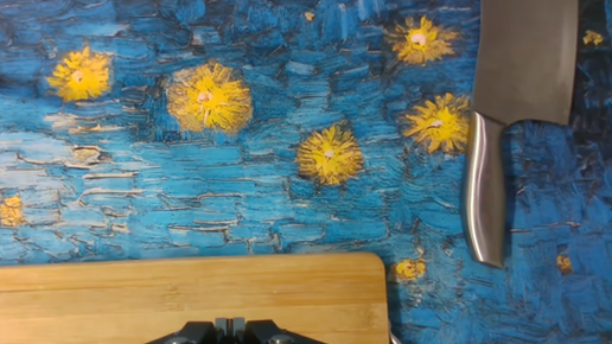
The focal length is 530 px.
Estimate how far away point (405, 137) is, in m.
0.433
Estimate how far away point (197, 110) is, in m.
0.432
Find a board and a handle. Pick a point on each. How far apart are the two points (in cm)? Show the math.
Board: at (32, 314), depth ≈ 40.7 cm
Handle: at (483, 185), depth ≈ 41.8 cm
Difference in the image plane ≈ 35.9 cm
Depth difference = 41.8 − 40.7 = 1.1 cm
Total distance = √(difference in the image plane² + depth difference²) = √(35.9² + 1.1²) = 35.9 cm
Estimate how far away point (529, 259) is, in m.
0.429
